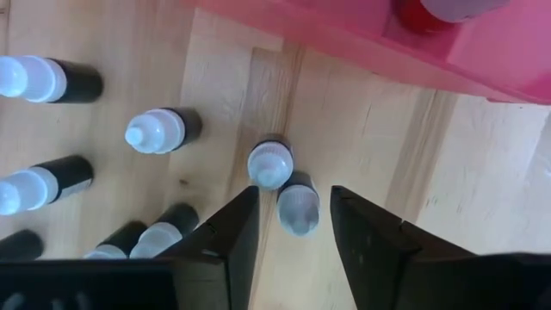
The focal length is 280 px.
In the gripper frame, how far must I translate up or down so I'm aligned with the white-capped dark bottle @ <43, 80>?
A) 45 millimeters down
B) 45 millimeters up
B)
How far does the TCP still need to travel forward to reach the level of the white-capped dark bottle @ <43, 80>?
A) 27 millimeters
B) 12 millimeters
B)
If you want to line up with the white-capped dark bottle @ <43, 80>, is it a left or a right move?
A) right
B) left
B)
